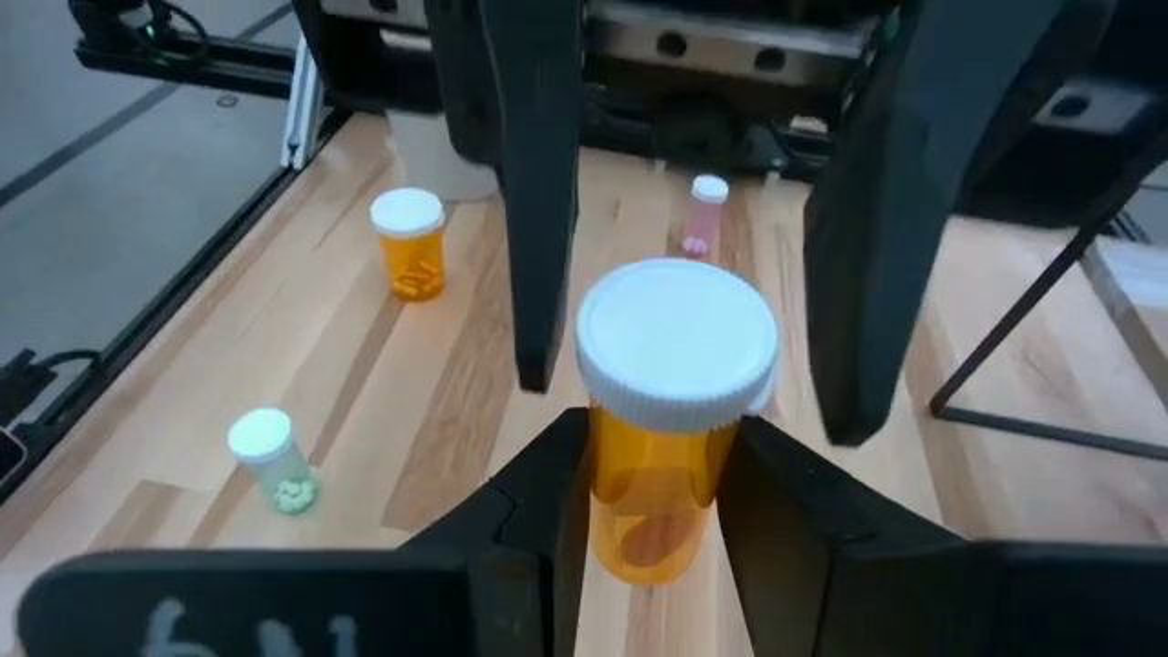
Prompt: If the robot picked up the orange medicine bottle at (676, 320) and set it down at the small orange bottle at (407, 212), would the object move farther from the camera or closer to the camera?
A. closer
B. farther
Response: B

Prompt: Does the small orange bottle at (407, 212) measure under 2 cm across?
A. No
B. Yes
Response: A

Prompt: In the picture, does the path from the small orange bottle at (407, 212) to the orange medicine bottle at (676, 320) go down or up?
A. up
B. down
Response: B

